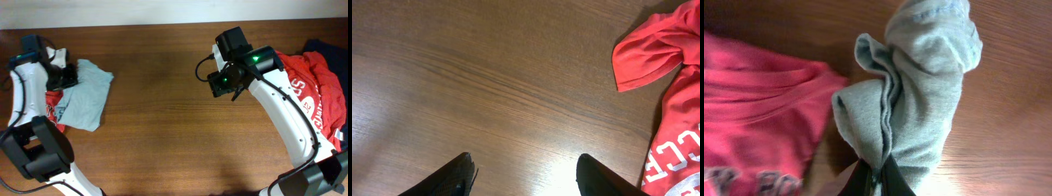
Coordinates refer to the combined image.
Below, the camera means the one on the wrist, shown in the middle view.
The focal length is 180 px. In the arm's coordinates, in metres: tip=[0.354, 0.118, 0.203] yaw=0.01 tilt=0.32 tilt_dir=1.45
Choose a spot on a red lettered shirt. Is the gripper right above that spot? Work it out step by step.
Red lettered shirt: pixel (676, 142)
Where the gripper would land: (519, 103)
Offset right in the picture: about 0.267 m
Offset up in the picture: about -0.063 m
Picture right, in the arm's axes = (cos(yaw), sin(yaw)) = (cos(0.01), sin(0.01)) = (1.000, 0.010)
Picture up, in the arm's axes = (-sin(yaw), cos(yaw)) = (-0.010, 1.000)
Move = offset right * picture right + offset up * picture up = 0.267 * (1.000, 0.010) + (-0.063) * (-0.010, 1.000) = (0.268, -0.060) m
Goal = tip + move = (0.354, 0.118) + (0.268, -0.060) = (0.622, 0.058) m
Length of the move = sqrt(0.268^2 + (-0.060)^2) = 0.275 m
Lined up (within 0.02 m)? 0.275 >= 0.02, so no
